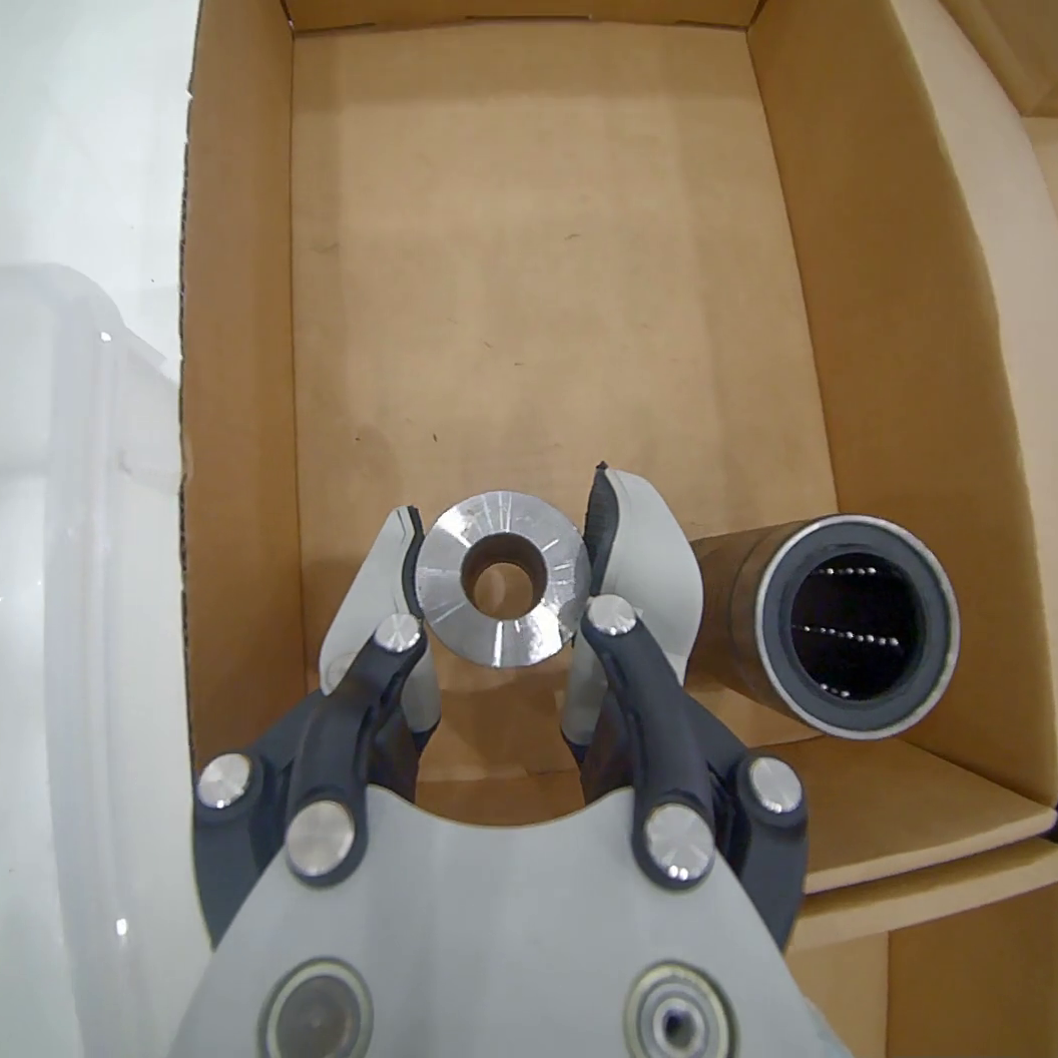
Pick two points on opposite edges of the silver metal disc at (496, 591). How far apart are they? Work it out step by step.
True size ~ 4.0 cm
Edge pixels: (470, 659), (535, 496)
Apparent size = sqrt((535 - 470)**2 + (659 - 496)**2) = 175 px
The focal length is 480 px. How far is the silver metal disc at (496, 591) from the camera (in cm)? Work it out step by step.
Distance = focal length * true size / apparent size = 480 * 4.0 / 175 = 11.0 cm
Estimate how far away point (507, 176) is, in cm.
18.8
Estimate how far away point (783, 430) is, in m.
0.18
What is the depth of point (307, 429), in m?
0.17
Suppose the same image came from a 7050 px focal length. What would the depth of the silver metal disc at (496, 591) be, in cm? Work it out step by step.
Distance = focal length * true size / apparent size = 7050 * 4.0 / 175 = 161.1 cm
